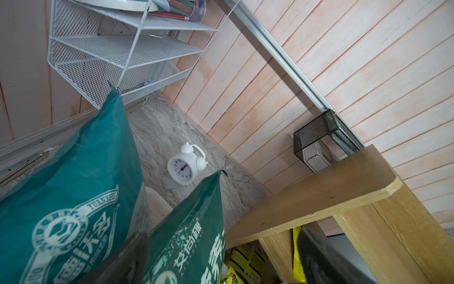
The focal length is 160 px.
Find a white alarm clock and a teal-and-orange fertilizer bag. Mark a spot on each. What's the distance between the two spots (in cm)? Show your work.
White alarm clock: pixel (185, 165), depth ≈ 43.0 cm
Teal-and-orange fertilizer bag: pixel (71, 212), depth ≈ 9.9 cm
Offset in the image plane ≈ 1.6 cm
Depth offset = 43.0 - 9.9 = 33.1 cm
Distance = √(offset in the image plane² + depth offset²) = √(1.6² + 33.1²) = 33.1 cm
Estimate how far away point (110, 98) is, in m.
0.144
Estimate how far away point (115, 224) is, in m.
0.125
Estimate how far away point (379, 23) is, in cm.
39.9
